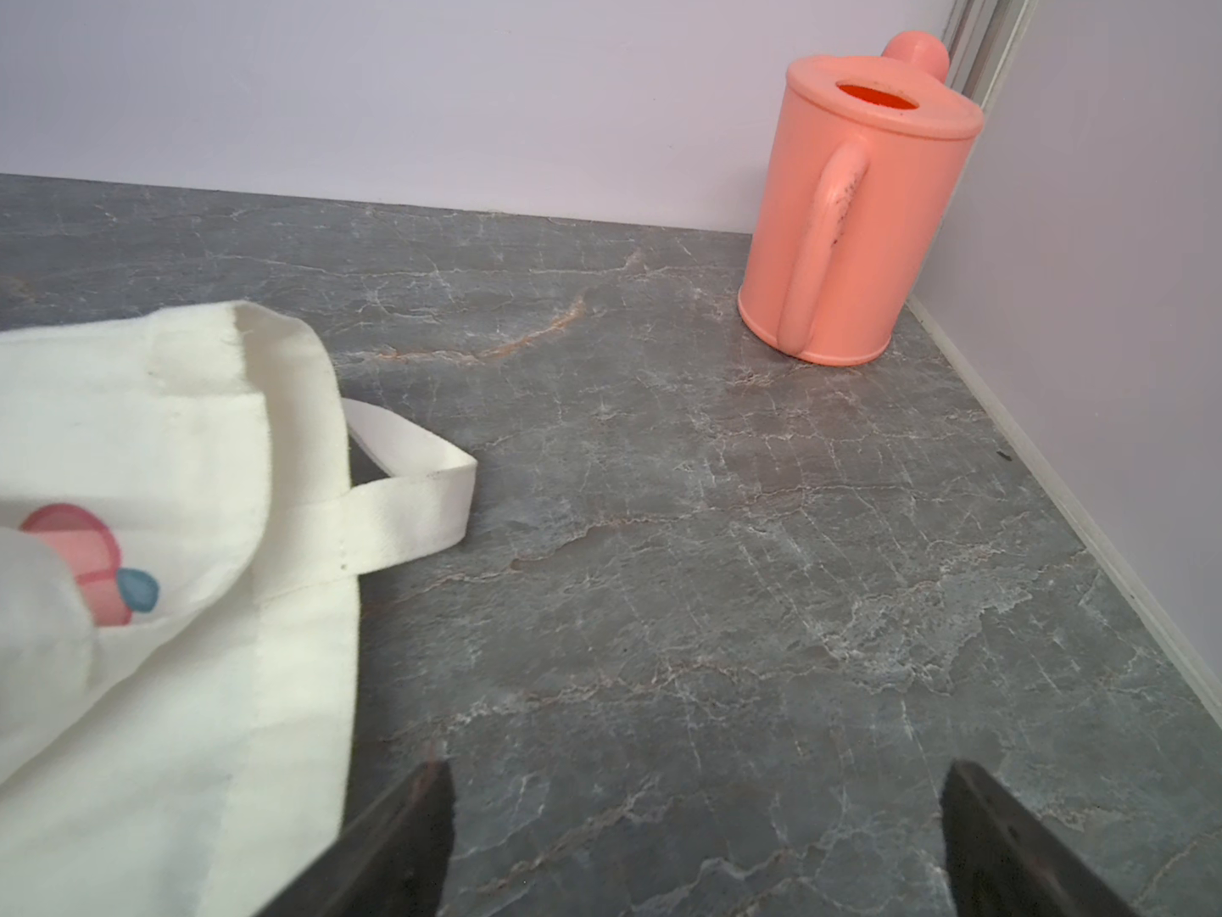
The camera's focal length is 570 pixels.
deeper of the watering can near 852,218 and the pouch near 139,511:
The watering can
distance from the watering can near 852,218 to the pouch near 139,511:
28.3 cm
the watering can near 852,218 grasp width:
8.9 cm
